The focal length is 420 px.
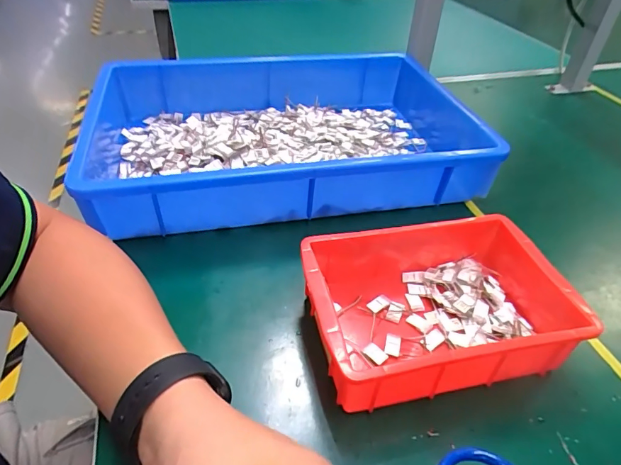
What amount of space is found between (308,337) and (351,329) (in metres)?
0.036

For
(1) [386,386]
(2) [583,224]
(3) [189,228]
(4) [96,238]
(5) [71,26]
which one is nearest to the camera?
(1) [386,386]

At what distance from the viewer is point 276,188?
1.297 feet

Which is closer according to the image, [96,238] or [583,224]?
[96,238]

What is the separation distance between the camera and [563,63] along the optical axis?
0.737 m

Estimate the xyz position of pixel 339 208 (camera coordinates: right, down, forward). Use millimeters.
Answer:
(31, -26, 443)

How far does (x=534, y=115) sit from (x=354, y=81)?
0.890 ft

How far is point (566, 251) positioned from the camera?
464mm

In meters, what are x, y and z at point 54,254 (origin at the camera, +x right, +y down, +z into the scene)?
(-0.184, 0.016, 0.306)

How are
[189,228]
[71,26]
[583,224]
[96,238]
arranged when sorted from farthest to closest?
[71,26], [583,224], [189,228], [96,238]

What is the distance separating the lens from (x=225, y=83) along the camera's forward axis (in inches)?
22.14

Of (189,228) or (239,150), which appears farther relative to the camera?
(239,150)

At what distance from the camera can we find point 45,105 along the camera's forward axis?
2453 millimetres

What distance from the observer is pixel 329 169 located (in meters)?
0.394

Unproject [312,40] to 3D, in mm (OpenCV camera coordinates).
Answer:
(5, -395, 873)

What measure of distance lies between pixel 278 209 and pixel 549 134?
424 millimetres

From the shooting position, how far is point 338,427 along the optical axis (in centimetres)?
29.5

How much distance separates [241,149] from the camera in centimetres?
48.3

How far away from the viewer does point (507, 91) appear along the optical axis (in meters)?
0.687

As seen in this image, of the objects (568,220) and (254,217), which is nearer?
(254,217)

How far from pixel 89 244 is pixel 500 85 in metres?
0.660

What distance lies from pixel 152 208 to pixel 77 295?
0.115m

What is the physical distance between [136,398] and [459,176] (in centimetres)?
35.4
